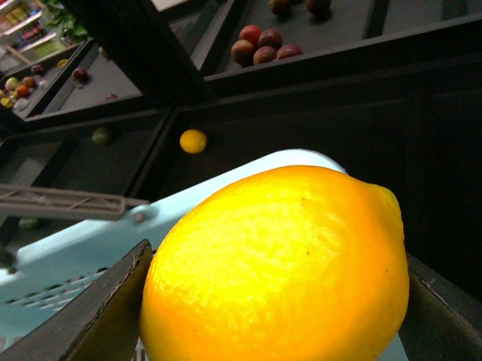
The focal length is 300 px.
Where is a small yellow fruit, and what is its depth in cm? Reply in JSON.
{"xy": [193, 140], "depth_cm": 83.2}
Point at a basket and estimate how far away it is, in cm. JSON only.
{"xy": [89, 241], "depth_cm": 19.6}
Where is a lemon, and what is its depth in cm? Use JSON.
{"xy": [270, 278], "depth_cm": 6.4}
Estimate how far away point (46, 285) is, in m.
0.238
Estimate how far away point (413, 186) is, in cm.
50.4
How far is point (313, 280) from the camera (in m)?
0.063
